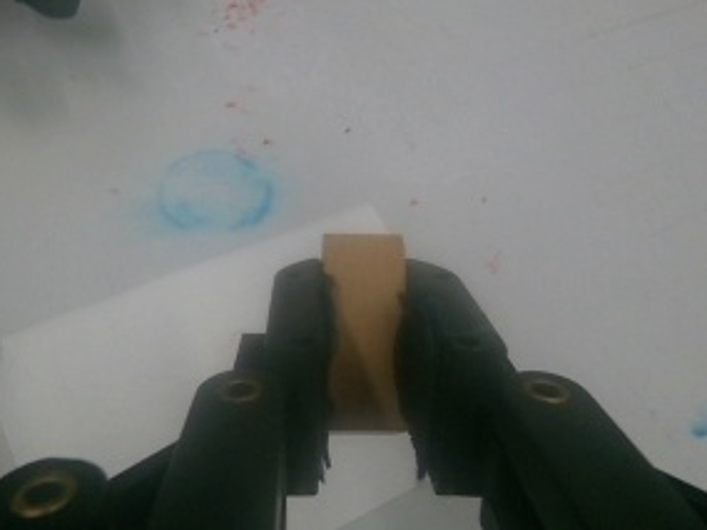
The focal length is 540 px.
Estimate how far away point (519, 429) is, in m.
0.066
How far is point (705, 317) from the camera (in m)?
0.219
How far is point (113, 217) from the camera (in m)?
0.221
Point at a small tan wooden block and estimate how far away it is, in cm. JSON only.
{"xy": [364, 260], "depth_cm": 10.9}
